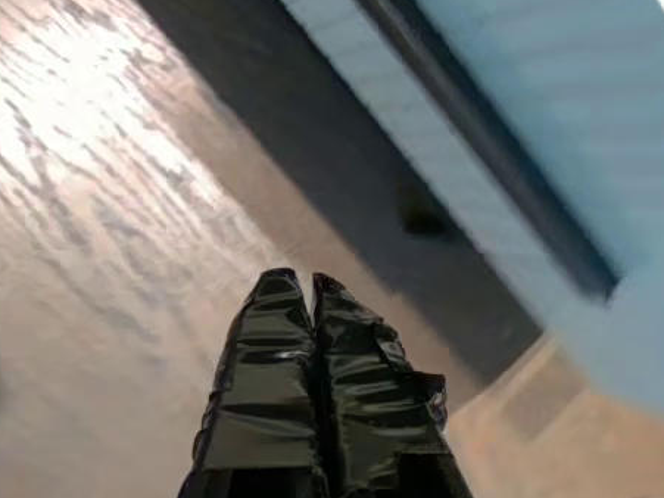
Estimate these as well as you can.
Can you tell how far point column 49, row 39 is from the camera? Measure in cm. 68 centimetres
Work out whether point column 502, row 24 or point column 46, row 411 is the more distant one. Point column 46, row 411
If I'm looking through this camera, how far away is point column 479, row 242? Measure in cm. 66 centimetres
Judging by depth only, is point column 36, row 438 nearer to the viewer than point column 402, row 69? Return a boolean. False
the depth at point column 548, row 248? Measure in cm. 53 centimetres
